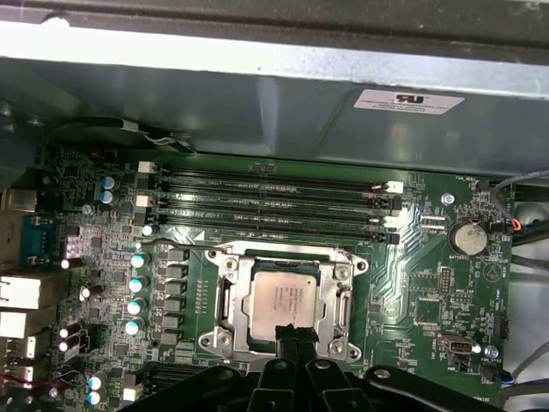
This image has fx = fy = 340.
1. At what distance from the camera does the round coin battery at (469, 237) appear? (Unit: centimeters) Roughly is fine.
21cm
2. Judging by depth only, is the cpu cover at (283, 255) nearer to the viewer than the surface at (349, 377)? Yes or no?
No
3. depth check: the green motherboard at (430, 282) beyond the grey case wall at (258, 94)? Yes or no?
Yes
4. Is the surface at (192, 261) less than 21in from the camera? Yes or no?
Yes
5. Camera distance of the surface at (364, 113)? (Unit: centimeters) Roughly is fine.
12cm
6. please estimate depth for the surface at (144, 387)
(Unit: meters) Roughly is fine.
0.20m
